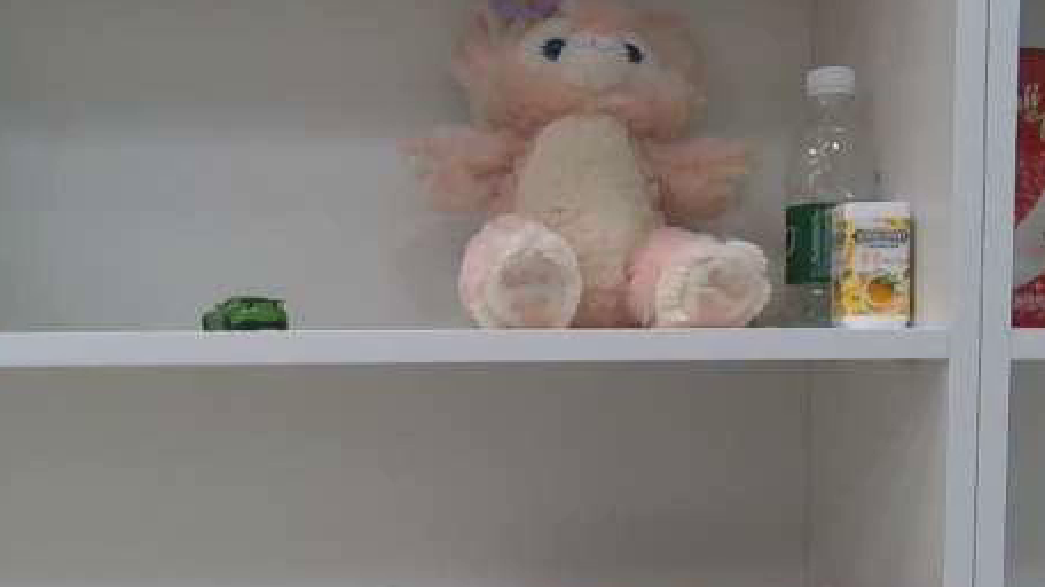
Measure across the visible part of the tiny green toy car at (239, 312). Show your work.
Physical size ≈ 5.3 cm
Endpoints: (207, 312), (285, 312)
Size in pixels = 285 - 207 = 78 px
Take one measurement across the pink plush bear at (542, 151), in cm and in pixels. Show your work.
Physical size ≈ 23.6 cm
Endpoints: (413, 153), (745, 148)
Size in pixels = √((745 - 413)² + (153 - 148)²) = 332 px
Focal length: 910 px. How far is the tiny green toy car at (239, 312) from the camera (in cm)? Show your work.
Distance = focal length · physical size / size in pixels = 910 · 5.3 / 78 = 61.8 cm
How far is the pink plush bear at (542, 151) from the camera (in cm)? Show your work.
Distance = focal length · physical size / size in pixels = 910 · 23.6 / 332 = 64.7 cm
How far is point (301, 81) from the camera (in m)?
0.72
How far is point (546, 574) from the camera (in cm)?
76.8
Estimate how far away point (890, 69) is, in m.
0.61
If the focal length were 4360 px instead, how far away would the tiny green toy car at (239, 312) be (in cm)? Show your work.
Distance = focal length · physical size / size in pixels = 4360 · 5.3 / 78 = 296.3 cm
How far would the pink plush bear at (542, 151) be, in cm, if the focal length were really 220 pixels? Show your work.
Distance = focal length · physical size / size in pixels = 220 · 23.6 / 332 = 15.6 cm
